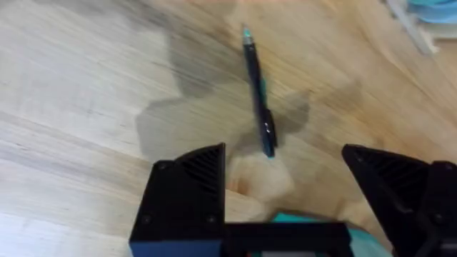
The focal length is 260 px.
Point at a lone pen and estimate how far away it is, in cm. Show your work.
Location: (258, 93)
Endpoints: (244, 26), (273, 157)
Span in the image = √((273 − 244)² + (157 − 26)²) = 134 px
Actual span ≈ 14.4 cm
Depth = focal length × actual span ÷ span in the image = 260 × 14.4 ÷ 134 = 27.9 cm
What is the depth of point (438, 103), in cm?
37.7
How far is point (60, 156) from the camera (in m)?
0.235
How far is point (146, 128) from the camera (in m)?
0.252
